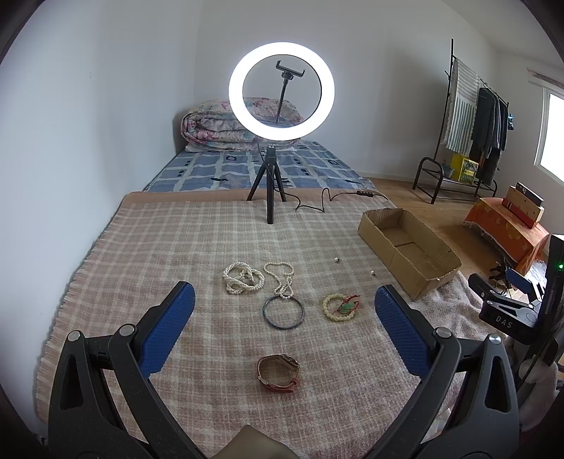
Does the gap between the lens and pixel 188,57 exceed 1.8 meters? Answer in JSON. Answer: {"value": false}
Is pixel 389,297 in front of pixel 355,126, as seen from the camera? Answer in JSON. Answer: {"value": true}
I want to know how far pixel 313,100 is from the camera. (in metres) Answer in JSON. Answer: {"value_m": 1.58}
Is it pixel 219,49 or pixel 267,359 that's closer to the camera? Answer in JSON. Answer: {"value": "pixel 267,359"}
